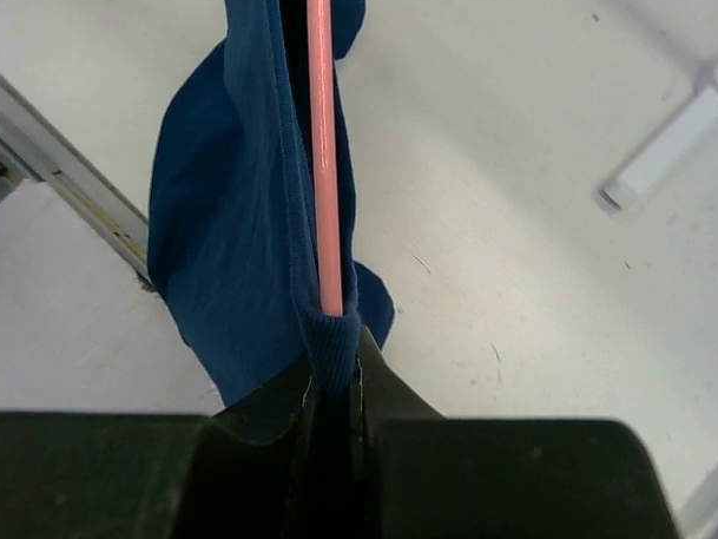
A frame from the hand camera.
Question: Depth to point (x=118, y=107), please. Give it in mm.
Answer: The distance from the camera to point (x=118, y=107) is 469 millimetres.

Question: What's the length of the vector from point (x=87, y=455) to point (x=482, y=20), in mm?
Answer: Taking depth into account, point (x=87, y=455) and point (x=482, y=20) are 547 millimetres apart.

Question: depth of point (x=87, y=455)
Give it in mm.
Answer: The distance between the lens and point (x=87, y=455) is 33 millimetres.

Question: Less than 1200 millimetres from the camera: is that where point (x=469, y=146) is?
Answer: Yes

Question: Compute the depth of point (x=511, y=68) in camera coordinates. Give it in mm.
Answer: The camera is separated from point (x=511, y=68) by 478 millimetres.

